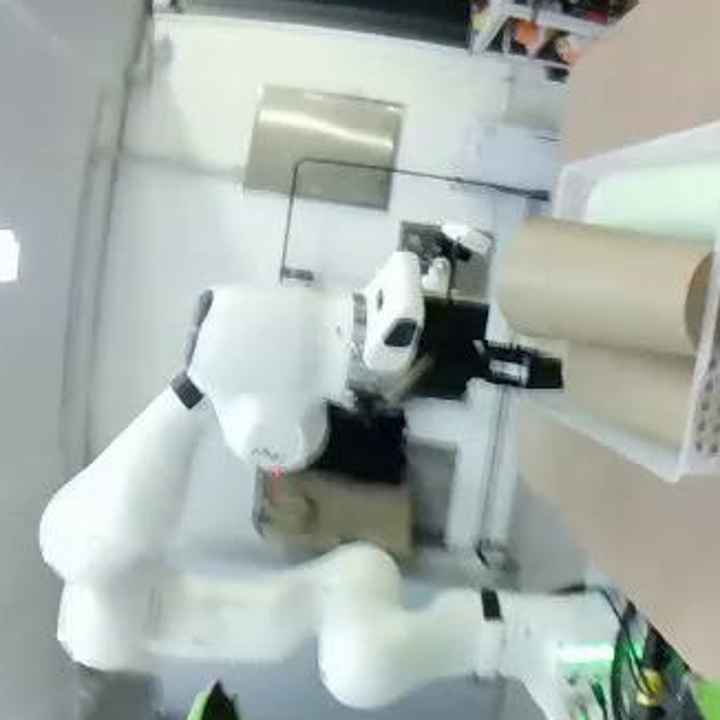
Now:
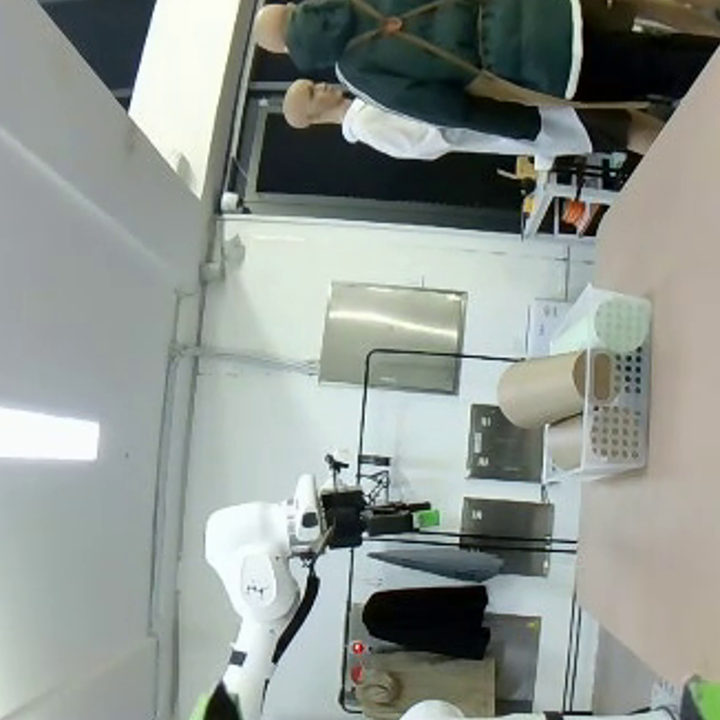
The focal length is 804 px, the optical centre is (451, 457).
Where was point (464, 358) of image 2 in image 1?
[398, 173]
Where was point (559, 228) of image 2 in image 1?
[510, 48]
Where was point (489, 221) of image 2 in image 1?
[433, 34]
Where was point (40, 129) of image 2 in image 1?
out of view
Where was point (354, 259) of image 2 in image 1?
[289, 65]
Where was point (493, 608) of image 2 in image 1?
[410, 430]
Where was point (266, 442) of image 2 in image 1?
[186, 252]
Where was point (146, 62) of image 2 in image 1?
out of view
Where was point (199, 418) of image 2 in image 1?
[118, 226]
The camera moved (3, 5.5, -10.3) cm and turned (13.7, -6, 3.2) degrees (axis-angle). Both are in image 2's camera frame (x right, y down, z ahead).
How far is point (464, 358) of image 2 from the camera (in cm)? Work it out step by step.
Same point in image 1: (398, 173)
Lens distortion: too large to triangulate
Depth by eye ≈ 431.4 cm
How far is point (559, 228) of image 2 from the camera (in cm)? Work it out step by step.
Same point in image 1: (510, 48)
Lens distortion: too large to triangulate
Depth by eye ≈ 359.9 cm
